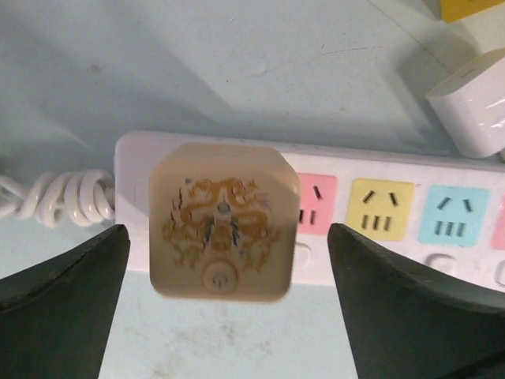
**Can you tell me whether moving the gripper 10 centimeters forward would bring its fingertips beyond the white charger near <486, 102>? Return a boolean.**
true

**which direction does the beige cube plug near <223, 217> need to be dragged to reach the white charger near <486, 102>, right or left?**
right

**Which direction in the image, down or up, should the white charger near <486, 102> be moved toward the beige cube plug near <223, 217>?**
down

